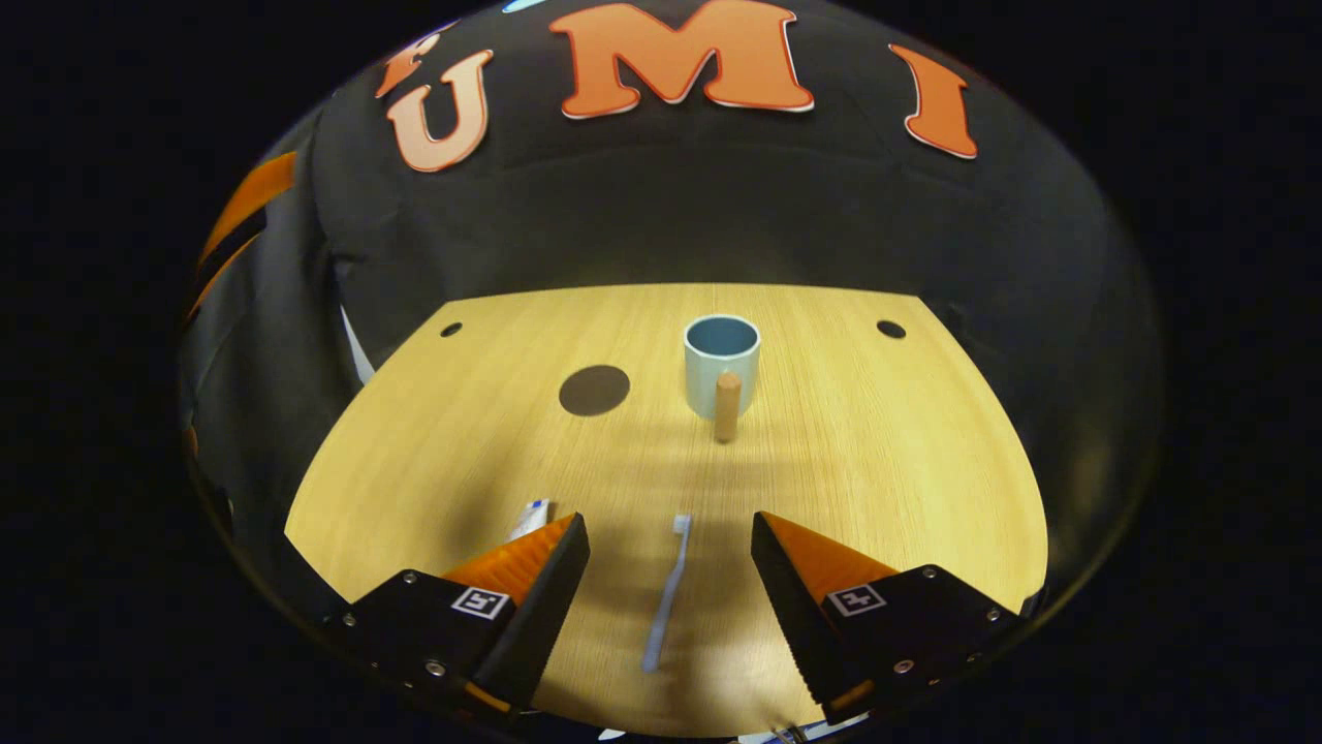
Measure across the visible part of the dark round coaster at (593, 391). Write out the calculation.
Real span ≈ 9.4 cm
Edge pixels: (562, 406), (626, 374)
Span in the image = √((626 − 562)² + (406 − 374)²) = 72 px
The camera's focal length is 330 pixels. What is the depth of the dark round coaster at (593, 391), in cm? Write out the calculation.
Distance from the camera = focal length × real span / span in the image = 330 × 9.4 / 72 = 43.1 cm
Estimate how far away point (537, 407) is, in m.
0.401
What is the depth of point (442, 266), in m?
0.610
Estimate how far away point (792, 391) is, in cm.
37.9
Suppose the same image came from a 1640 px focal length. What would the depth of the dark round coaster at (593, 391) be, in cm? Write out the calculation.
Distance from the camera = focal length × real span / span in the image = 1640 × 9.4 / 72 = 214.1 cm
